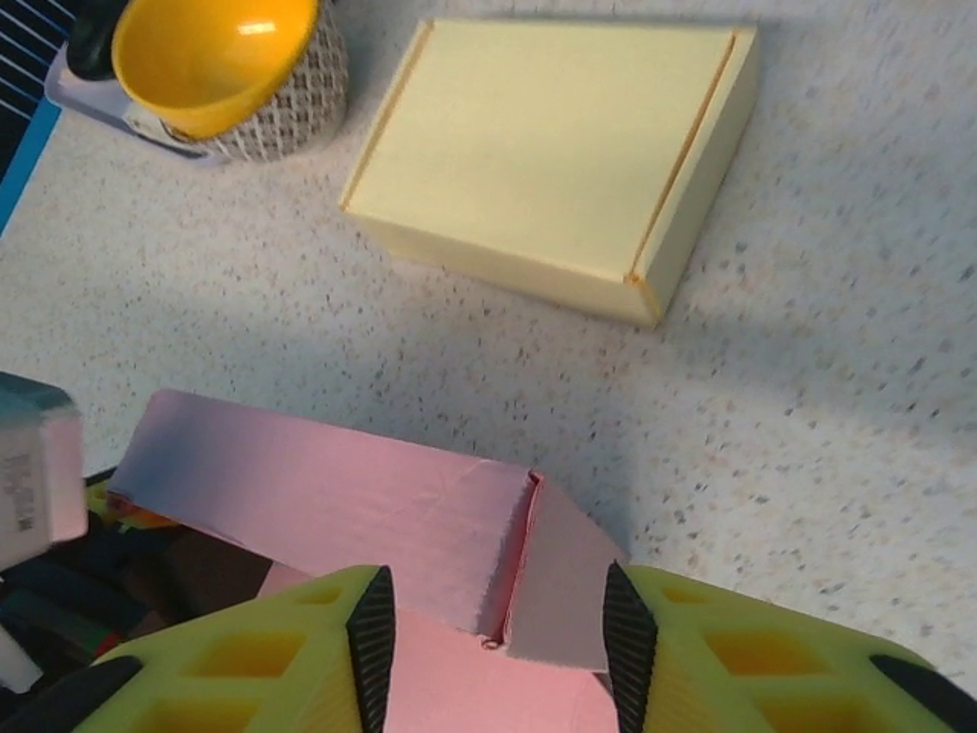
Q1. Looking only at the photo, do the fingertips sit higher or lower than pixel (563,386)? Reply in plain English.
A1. In the photo, the fingertips appear lower than pixel (563,386).

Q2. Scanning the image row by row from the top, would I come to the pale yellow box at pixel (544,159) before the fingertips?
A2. Yes.

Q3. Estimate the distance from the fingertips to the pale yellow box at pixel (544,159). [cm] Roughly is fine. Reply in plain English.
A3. Straight-line range from the fingertips to the pale yellow box at pixel (544,159): 18 cm.

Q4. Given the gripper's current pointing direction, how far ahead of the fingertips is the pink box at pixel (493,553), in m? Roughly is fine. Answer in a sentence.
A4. The forward distance from the fingertips along the approach axis to the pink box at pixel (493,553) is 0.03 m.

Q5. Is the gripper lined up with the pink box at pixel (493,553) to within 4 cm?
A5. yes

